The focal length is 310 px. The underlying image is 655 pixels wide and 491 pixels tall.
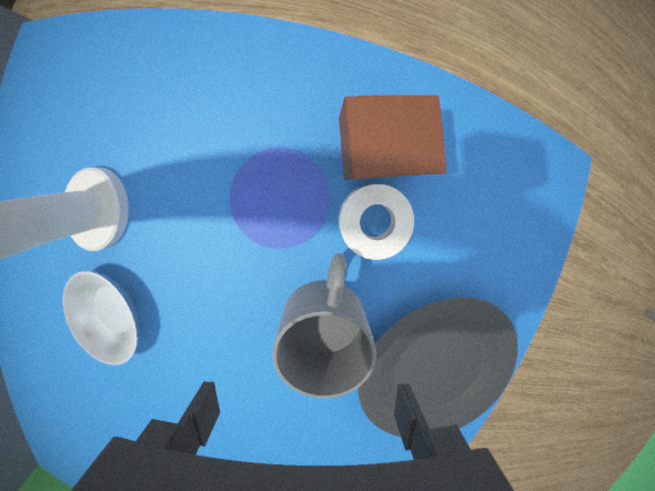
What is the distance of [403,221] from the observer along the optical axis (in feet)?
0.876

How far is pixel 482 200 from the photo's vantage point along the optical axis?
28.4cm

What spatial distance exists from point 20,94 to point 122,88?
211 mm

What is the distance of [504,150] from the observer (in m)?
0.273

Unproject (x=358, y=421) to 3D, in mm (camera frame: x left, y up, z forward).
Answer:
(-37, -215, 334)

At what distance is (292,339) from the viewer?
0.993ft

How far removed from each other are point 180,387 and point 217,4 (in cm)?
129.7

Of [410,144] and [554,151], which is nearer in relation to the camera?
[410,144]

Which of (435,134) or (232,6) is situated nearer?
(435,134)

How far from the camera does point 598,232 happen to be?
112.8 centimetres

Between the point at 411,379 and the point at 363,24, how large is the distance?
116.3 cm

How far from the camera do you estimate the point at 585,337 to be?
1.248 metres

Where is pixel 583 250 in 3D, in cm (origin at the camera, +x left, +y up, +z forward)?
(-125.2, -1.9, 114.4)

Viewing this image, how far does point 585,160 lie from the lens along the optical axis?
27.5cm

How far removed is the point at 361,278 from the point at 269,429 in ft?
0.748

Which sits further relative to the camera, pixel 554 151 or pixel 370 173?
pixel 554 151

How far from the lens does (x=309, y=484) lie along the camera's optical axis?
6.3 centimetres
